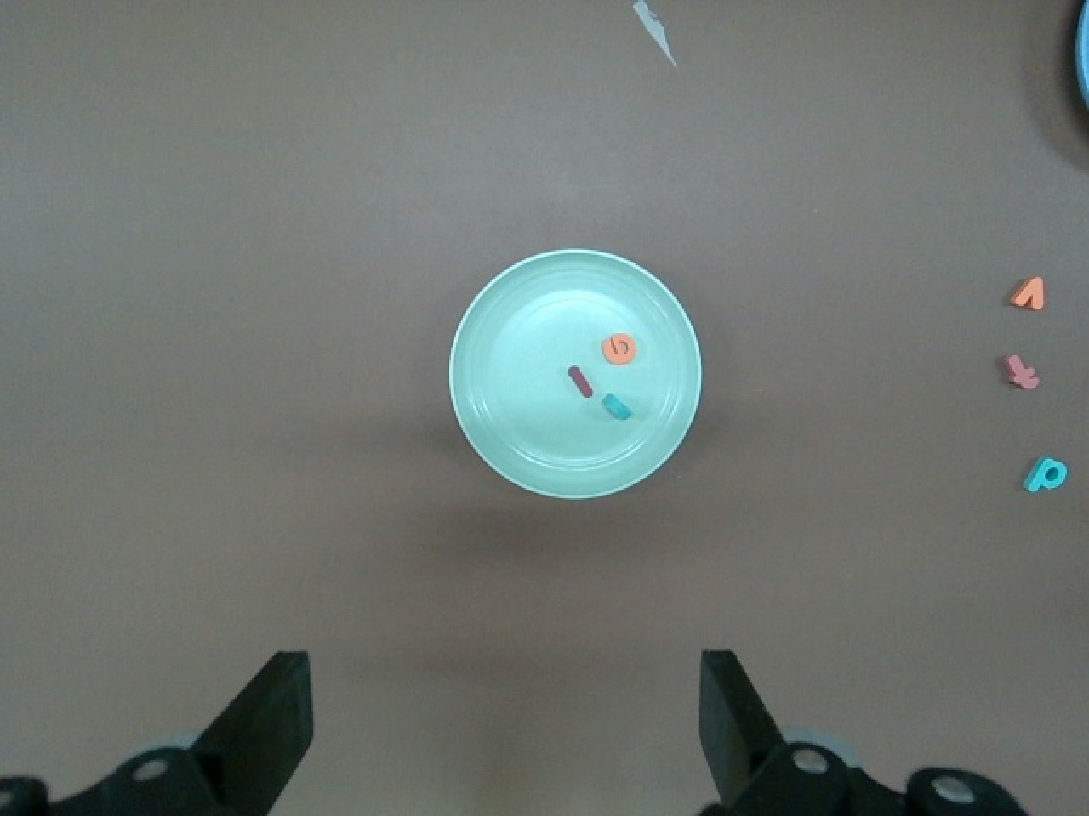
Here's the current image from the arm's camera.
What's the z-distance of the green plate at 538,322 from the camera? Looks like 52.8 centimeters.
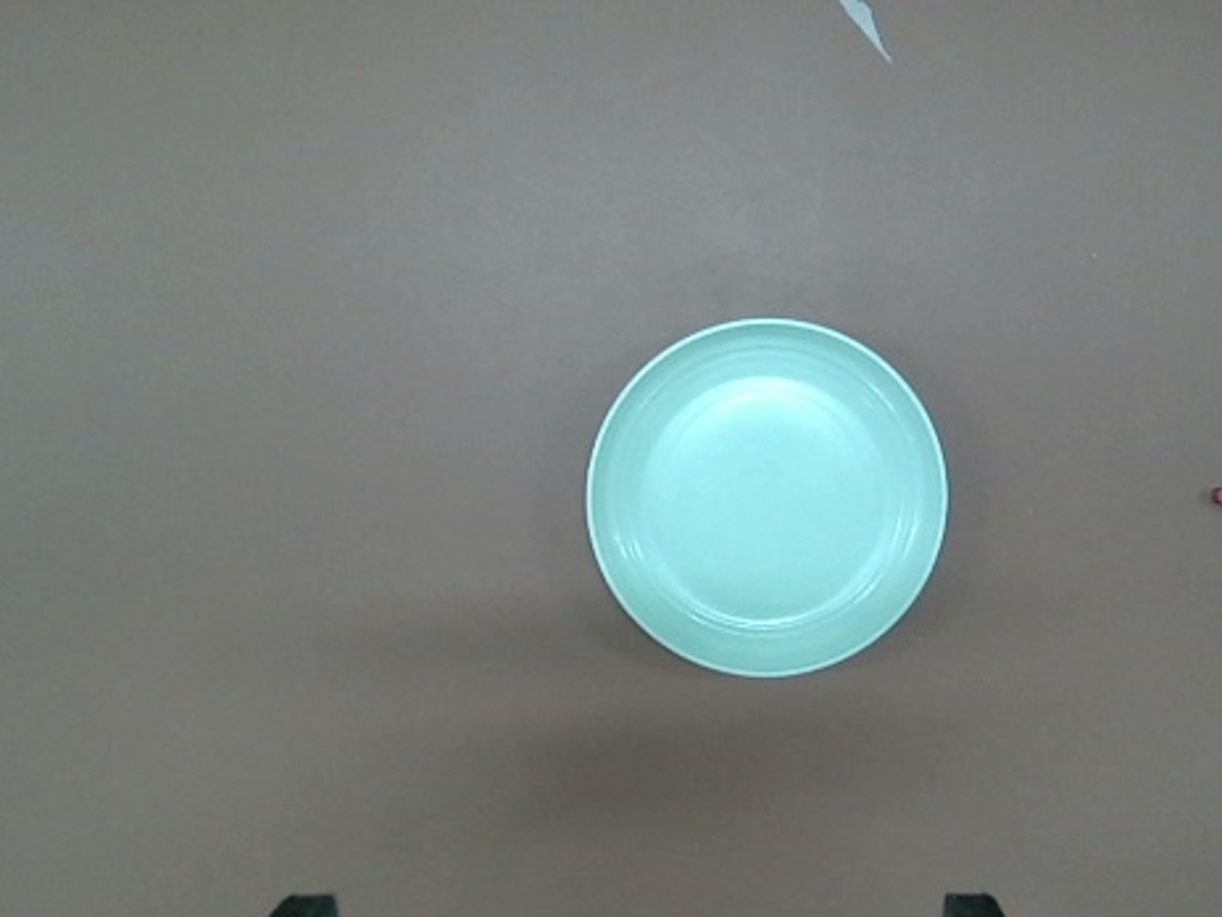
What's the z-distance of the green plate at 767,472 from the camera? Looks like 57.8 centimeters.
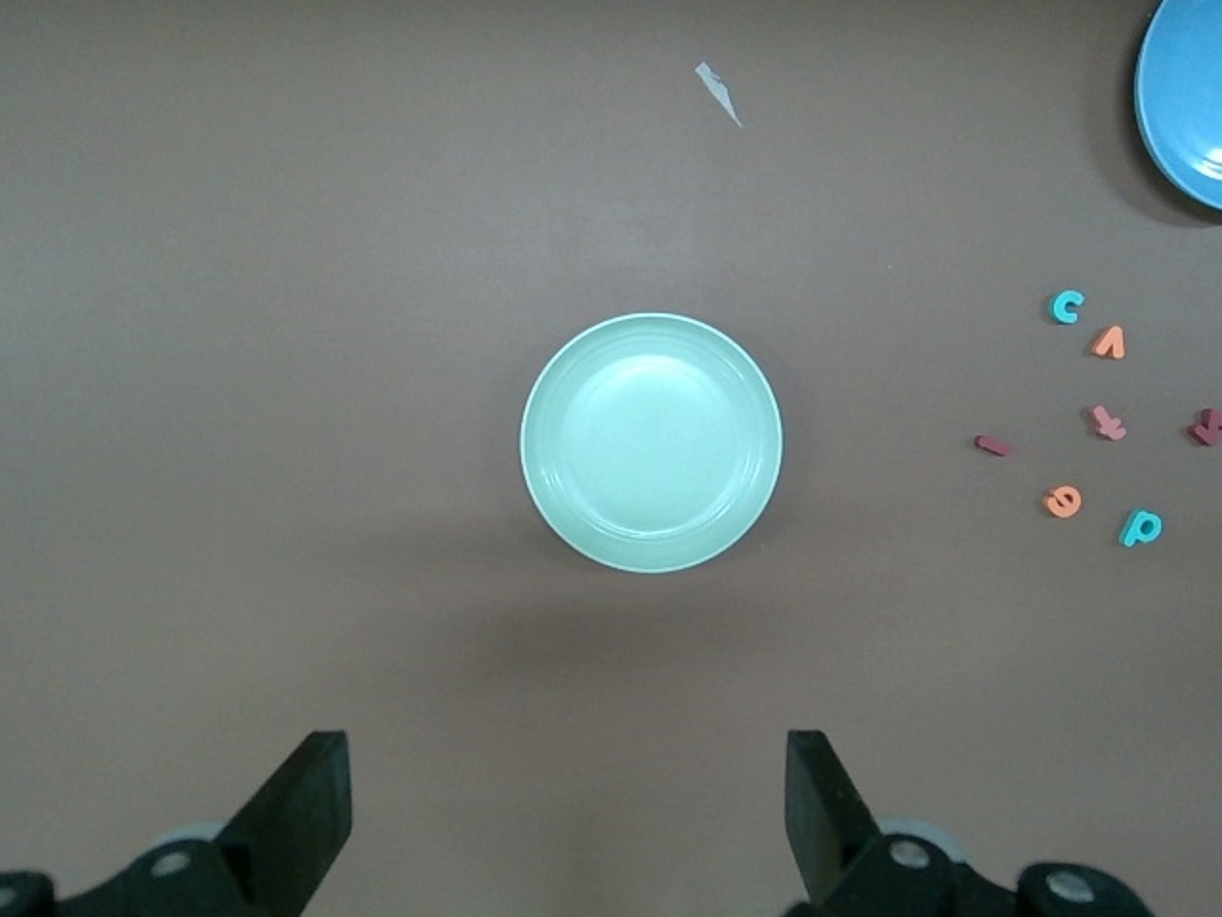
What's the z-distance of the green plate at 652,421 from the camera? Looks like 57.7 centimeters.
